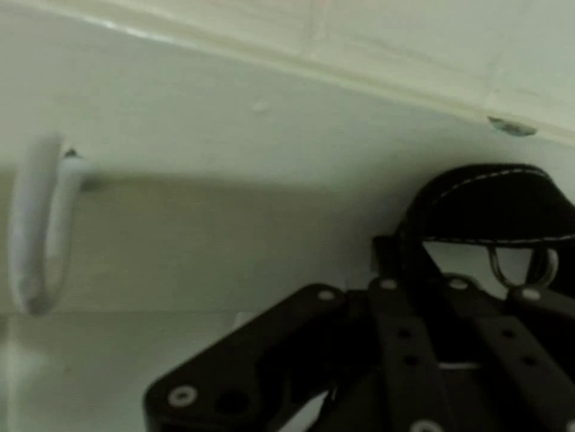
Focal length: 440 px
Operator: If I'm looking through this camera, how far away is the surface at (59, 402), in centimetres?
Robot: 17.8 cm
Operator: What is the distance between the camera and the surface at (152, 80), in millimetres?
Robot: 118 mm
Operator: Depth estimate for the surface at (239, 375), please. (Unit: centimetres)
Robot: 9.0 cm
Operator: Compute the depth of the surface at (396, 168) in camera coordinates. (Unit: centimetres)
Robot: 15.5 cm
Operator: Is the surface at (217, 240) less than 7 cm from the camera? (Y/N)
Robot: N
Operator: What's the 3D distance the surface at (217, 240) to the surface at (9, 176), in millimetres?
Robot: 61 mm
